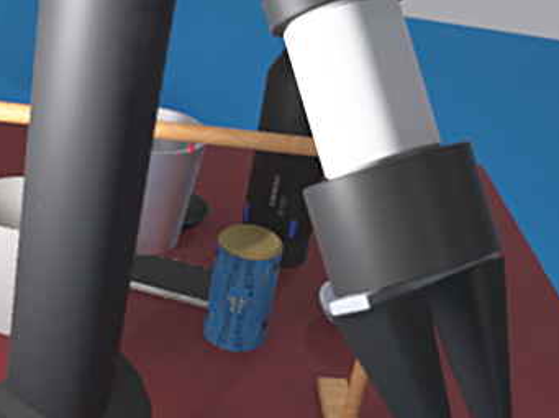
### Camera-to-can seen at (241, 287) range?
37.9in or so.

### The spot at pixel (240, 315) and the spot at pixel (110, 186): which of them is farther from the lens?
I'd go with the spot at pixel (240, 315).

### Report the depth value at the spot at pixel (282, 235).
The depth is 45.0in.

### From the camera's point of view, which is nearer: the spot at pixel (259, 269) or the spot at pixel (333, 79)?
The spot at pixel (333, 79) is closer.

